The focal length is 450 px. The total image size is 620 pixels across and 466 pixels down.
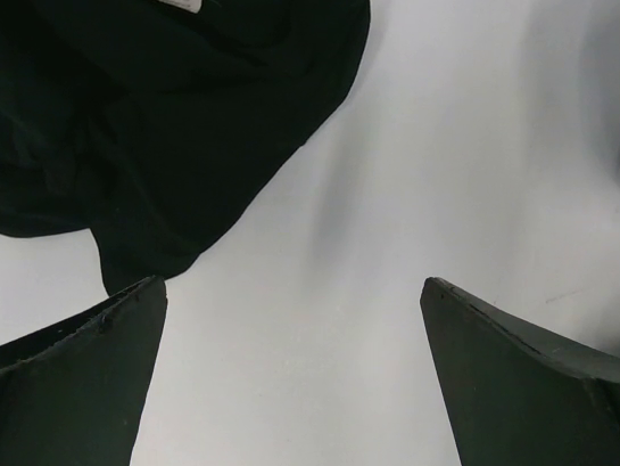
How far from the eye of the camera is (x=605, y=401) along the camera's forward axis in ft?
0.206

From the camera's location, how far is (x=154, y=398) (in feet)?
1.241

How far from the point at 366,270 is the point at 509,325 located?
0.258m

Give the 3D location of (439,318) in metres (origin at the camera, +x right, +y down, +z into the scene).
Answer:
(0.039, 0.026, 0.135)

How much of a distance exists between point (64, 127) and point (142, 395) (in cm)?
28.2

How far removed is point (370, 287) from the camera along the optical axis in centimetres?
35.9

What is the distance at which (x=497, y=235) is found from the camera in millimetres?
349

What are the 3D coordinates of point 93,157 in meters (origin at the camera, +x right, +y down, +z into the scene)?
(-0.177, -0.061, 0.357)

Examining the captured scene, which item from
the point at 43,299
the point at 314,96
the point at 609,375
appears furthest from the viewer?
the point at 43,299

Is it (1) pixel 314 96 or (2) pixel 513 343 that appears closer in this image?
(2) pixel 513 343

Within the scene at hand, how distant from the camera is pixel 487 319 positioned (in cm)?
10.5

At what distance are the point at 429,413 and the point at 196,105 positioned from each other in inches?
11.77

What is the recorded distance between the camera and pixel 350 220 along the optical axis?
363 millimetres

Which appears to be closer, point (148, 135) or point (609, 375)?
point (609, 375)

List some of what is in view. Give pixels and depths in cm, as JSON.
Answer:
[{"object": "shirt", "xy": [156, 84], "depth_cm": 32.7}]

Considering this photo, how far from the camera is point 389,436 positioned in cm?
35.2

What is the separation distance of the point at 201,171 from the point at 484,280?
0.240 meters

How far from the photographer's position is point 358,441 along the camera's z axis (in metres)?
0.355
